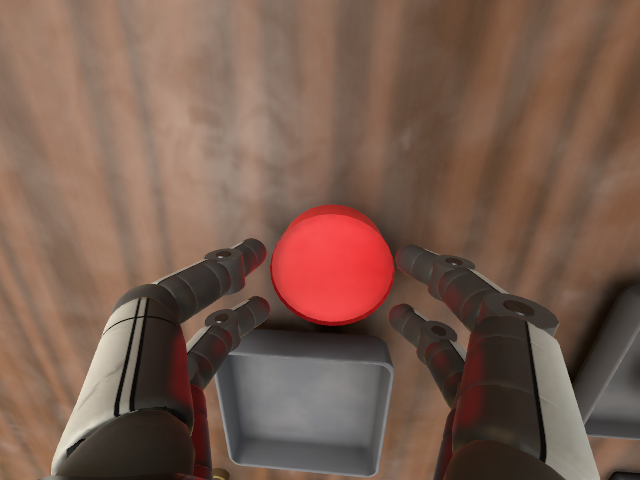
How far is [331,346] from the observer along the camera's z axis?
0.16 m

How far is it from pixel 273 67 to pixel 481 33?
10.9 centimetres

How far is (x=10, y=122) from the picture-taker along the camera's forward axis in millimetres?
150

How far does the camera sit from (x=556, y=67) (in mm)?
122

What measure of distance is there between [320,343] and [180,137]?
0.16 metres

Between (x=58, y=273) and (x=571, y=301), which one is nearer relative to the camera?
(x=571, y=301)

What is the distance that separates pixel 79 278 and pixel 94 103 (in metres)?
0.13

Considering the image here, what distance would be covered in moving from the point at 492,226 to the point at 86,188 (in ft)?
0.90

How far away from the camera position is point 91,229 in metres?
0.17

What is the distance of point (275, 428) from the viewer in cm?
20.8

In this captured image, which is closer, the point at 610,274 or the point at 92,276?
the point at 610,274

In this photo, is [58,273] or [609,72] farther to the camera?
[58,273]

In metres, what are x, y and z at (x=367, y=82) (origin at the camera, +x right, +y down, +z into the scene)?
(0.026, -0.087, 0.129)

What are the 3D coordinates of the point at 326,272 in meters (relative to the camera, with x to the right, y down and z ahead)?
(0.004, 0.020, 0.144)

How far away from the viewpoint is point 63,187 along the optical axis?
16.2 centimetres

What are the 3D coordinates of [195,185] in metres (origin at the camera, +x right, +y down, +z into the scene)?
(-0.083, -0.036, 0.155)

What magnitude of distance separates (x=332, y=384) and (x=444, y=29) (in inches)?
9.36

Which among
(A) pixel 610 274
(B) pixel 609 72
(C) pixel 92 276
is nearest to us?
(B) pixel 609 72

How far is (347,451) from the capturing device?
199mm

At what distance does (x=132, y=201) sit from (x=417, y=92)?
0.639 ft

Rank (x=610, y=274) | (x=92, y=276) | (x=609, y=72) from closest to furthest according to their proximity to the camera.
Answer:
1. (x=609, y=72)
2. (x=610, y=274)
3. (x=92, y=276)

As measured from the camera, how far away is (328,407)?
0.19 m

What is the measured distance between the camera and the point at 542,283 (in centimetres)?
16.2
